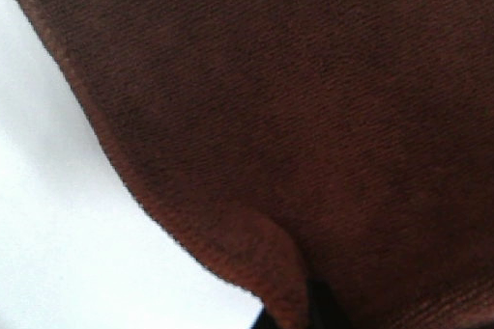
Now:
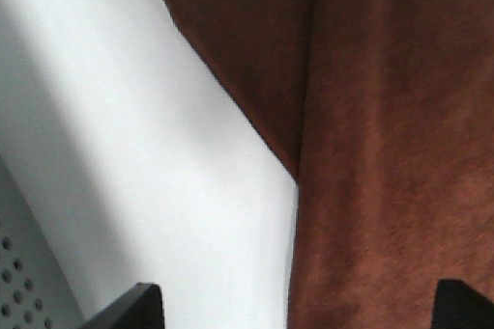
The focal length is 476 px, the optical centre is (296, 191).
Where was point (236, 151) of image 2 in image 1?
[167, 274]
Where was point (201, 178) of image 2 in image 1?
[130, 310]
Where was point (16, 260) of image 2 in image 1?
out of view
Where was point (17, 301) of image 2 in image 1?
out of view
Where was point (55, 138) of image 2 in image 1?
out of view
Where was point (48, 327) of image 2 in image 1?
out of view
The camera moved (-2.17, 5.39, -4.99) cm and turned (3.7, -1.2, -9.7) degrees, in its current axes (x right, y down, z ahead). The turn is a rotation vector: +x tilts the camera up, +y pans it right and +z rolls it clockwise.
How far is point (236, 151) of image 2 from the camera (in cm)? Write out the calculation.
Match in image 1: (167, 274)
Lens distortion: small
Without the rotation = (167, 274) rotated by (-3.7, 1.2, 9.7) degrees = (161, 283)
Parallax in y = 283 - 151 = 132 px
Pixels from centre = 283 - 191 = 92 px
Depth = (focal length · move down - pixels from centre · move ahead) / parallax = (476 · 5.39 - 92 · (-4.99)) / 132 = (2565.64 - (-459.08)) / 132 = 3024.72 / 132 = 22.9 cm
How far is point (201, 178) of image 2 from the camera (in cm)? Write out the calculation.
Match in image 1: (130, 310)
Lens distortion: small
Without the rotation = (130, 310) rotated by (-3.7, 1.2, 9.7) degrees = (118, 313)
Parallax in y = 313 - 178 = 135 px
Pixels from centre = 313 - 191 = 122 px
Depth = (focal length · move down - pixels from centre · move ahead) / parallax = (476 · 5.39 - 122 · (-4.99)) / 135 = (2565.64 - (-608.78)) / 135 = 3174.42 / 135 = 23.5 cm
